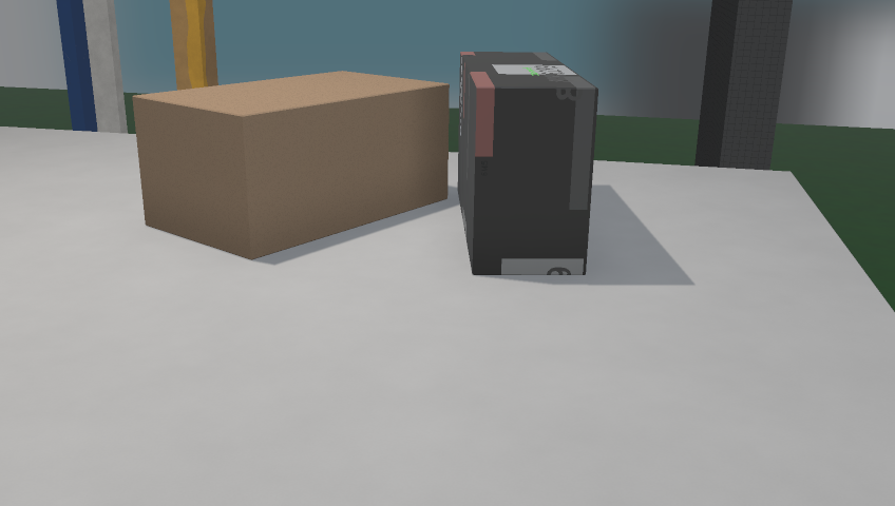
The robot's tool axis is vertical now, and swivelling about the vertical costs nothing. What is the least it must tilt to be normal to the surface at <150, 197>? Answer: 90°.
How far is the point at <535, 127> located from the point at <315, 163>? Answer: 16 centimetres.
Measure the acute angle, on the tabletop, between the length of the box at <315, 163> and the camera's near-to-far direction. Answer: 38°.
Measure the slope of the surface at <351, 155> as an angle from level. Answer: 90°.
